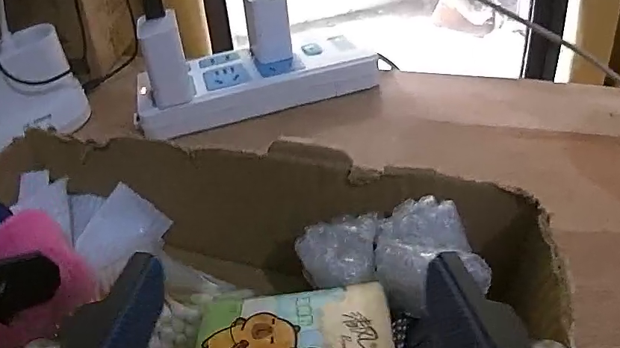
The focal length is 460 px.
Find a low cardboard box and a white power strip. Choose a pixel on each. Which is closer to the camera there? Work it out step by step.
Low cardboard box: pixel (236, 207), depth: about 20.7 cm
White power strip: pixel (232, 87), depth: about 33.6 cm
Depths: 20.7 < 33.6
Answer: low cardboard box
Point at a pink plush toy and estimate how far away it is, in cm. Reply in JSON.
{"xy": [29, 231], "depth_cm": 16.5}
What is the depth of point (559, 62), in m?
1.092
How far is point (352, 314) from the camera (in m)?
0.139
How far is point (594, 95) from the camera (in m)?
0.323
